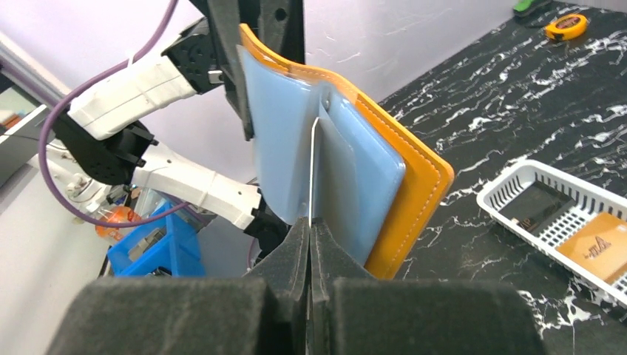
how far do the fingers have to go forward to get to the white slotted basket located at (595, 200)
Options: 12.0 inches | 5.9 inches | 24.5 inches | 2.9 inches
5.9 inches
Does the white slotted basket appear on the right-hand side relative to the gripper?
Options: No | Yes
Yes
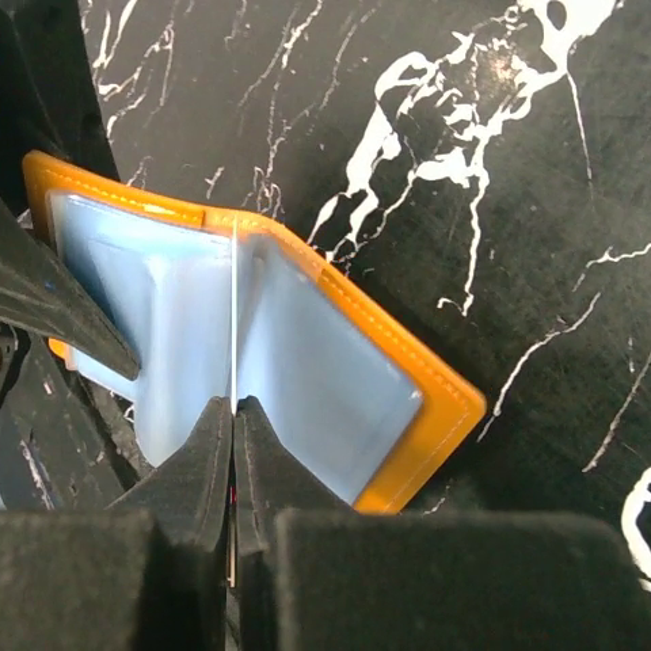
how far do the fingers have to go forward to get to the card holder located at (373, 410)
0.3 inches
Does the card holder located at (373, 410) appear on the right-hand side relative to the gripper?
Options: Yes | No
Yes
